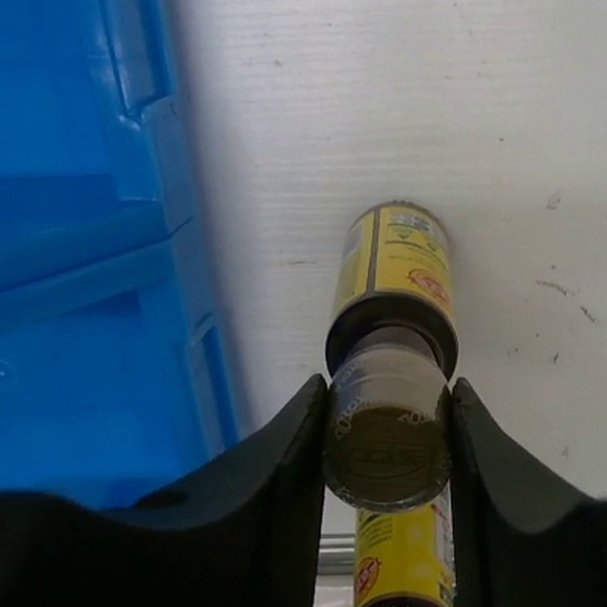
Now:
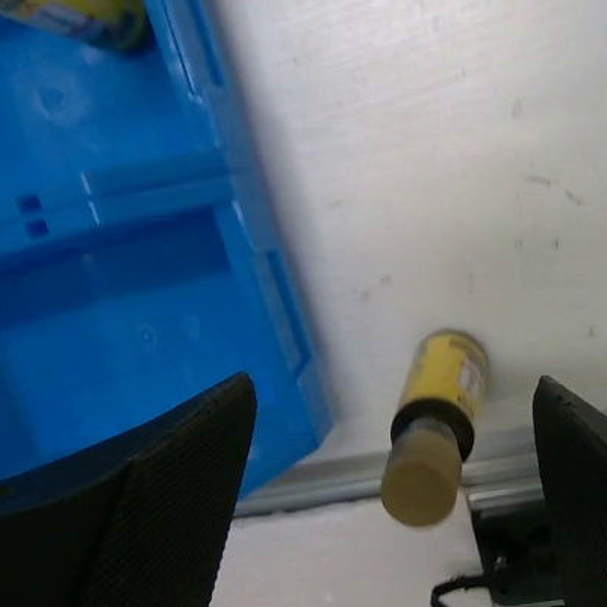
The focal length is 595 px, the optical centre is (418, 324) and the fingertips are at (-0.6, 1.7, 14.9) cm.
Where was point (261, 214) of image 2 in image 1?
[198, 274]
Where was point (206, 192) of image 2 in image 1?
[132, 275]
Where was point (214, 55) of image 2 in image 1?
[162, 50]
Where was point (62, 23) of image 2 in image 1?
out of view
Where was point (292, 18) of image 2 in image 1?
[281, 0]
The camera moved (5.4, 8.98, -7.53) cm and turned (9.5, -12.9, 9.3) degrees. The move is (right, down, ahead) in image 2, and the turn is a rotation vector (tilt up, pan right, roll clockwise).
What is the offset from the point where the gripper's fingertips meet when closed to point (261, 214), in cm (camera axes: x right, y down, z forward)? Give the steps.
Same point in image 1: (198, 274)
Lens distortion: small
Without the rotation = (198, 274) rotated by (-9.5, 12.9, -9.3) degrees = (343, 397)
Disparity in y = 397 − 214 = 183 px
Pixels from centre = 397 − 324 = 73 px
Depth = (focal length × move down − pixels from centre × move ahead) / disparity = (595 × 8.98 − 73 × (-7.53)) / 183 = (5343.1 − (-549.69)) / 183 = 5892.79 / 183 = 32.2 cm
Right of the camera = (x − centre x) × depth / focal length = (261 − 418) × 32.2 / 595 = -8.5 cm
Down from the camera = (y − centre y) × depth / focal length = (214 − 324) × 32.2 / 595 = -6.0 cm
From the fingertips = (right, down, depth) − fingertips = (-8.5, -6.0, 32.2) − (-0.6, 1.7, 14.9) = (-7.9, -7.7, 17.3) cm
Is that point where the fingertips would close? no
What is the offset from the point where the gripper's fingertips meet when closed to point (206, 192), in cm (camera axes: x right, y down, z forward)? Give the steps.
Same point in image 1: (132, 275)
Lens distortion: small
Without the rotation = (132, 275) rotated by (-9.5, 12.9, -9.3) degrees = (286, 407)
Disparity in y = 407 − 192 = 215 px
Pixels from centre = 407 − 324 = 83 px
Depth = (focal length × move down − pixels from centre × move ahead) / disparity = (595 × 8.98 − 83 × (-7.53)) / 215 = (5343.1 − (-624.99)) / 215 = 5968.09 / 215 = 27.8 cm
Right of the camera = (x − centre x) × depth / focal length = (206 − 418) × 27.8 / 595 = -9.9 cm
Down from the camera = (y − centre y) × depth / focal length = (192 − 324) × 27.8 / 595 = -6.2 cm
From the fingertips = (right, down, depth) − fingertips = (-9.9, -6.2, 27.8) − (-0.6, 1.7, 14.9) = (-9.3, -7.9, 12.9) cm
Is that point where the fingertips would close? no
